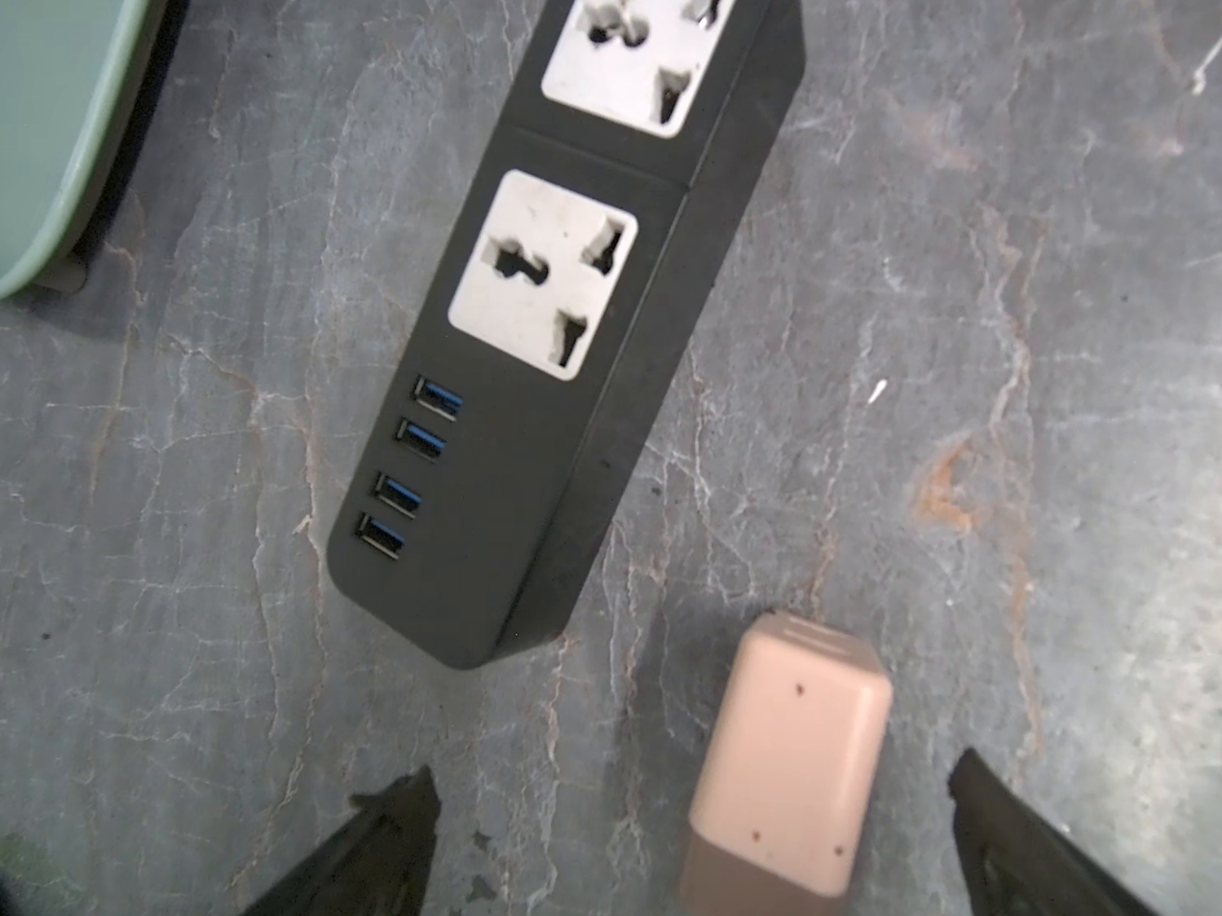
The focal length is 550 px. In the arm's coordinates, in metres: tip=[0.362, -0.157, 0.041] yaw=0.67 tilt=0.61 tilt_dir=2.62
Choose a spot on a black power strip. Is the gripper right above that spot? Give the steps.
Black power strip: at (616, 178)
Where the gripper would land: (691, 797)
Error right in the image ~ -0.016 m
Error up in the image ~ 0.111 m
Image right, in the arm's axes = (cos(yaw), sin(yaw)) = (cos(0.67), sin(0.67)) = (0.784, 0.621)
Image up, in the arm's axes = (-sin(yaw), cos(yaw)) = (-0.621, 0.784)
Move = error right * image right + error up * image up = -0.016 * (0.784, 0.621) + 0.111 * (-0.621, 0.784) = (-0.081, 0.077) m
Goal = tip + move = (0.362, -0.157) + (-0.081, 0.077) = (0.281, -0.080) m
Distance to move = sqrt((-0.081)**2 + 0.077**2) = 0.112 m
Lined up (within 0.02 m)? 0.112 >= 0.02, so no
